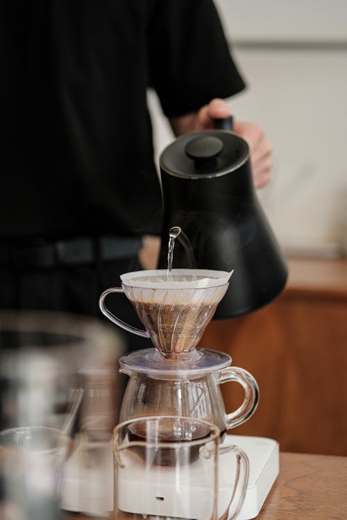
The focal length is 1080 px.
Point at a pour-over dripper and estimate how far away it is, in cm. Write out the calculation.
Location: (171, 305)
Opposite edges: (104, 313), (223, 295)
Apparent size = sqrt((223 - 104)**2 + (313 - 295)**2) = 120 px
Actual size ~ 11.3 cm
Distance = focal length * actual size / apparent size = 1080 * 11.3 / 120 = 101.7 cm
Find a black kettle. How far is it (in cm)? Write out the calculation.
Location: (219, 218)
Opposite edges: (189, 134), (254, 309)
Apparent size = sqrt((254 - 189)**2 + (309 - 134)**2) = 187 px
Actual size ~ 19.6 cm
Distance = focal length * actual size / apparent size = 1080 * 19.6 / 187 = 113.2 cm
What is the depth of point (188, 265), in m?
1.091
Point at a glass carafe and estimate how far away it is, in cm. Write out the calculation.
Location: (184, 387)
Opposite edges: (128, 382), (257, 394)
Apparent size = sqrt((257 - 128)**2 + (394 - 382)**2) = 130 px
Actual size ~ 12.2 cm
Distance = focal length * actual size / apparent size = 1080 * 12.2 / 130 = 101.4 cm
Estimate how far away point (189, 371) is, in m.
0.989
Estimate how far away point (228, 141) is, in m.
1.161
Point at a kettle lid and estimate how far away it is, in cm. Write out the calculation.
Location: (205, 154)
Opposite edges: (159, 161), (248, 148)
Apparent size = sqrt((248 - 159)**2 + (161 - 148)**2) = 90 px
Actual size ~ 9.6 cm
Distance = focal length * actual size / apparent size = 1080 * 9.6 / 90 = 115.2 cm
